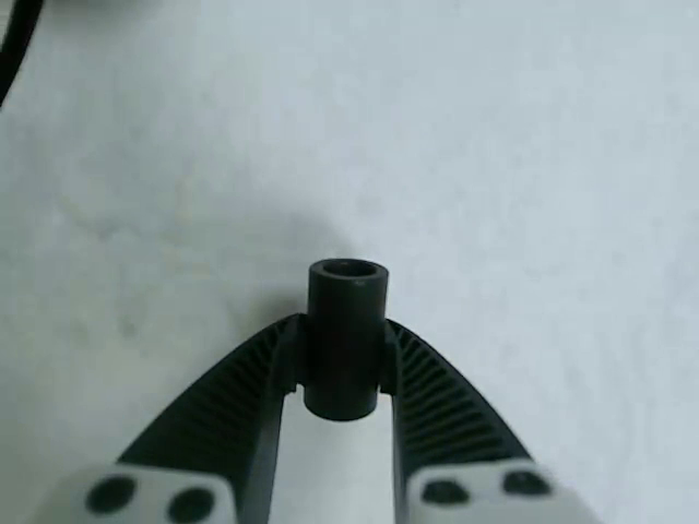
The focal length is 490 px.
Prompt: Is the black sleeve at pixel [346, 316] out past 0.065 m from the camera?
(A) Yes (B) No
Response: (A)

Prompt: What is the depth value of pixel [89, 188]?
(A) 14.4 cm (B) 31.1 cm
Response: (A)

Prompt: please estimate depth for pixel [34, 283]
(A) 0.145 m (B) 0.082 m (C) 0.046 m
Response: (A)

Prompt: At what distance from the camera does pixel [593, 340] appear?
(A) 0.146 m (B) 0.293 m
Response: (A)

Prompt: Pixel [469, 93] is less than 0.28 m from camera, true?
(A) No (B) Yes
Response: (B)

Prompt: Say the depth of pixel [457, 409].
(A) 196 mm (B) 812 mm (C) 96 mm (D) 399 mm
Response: (C)

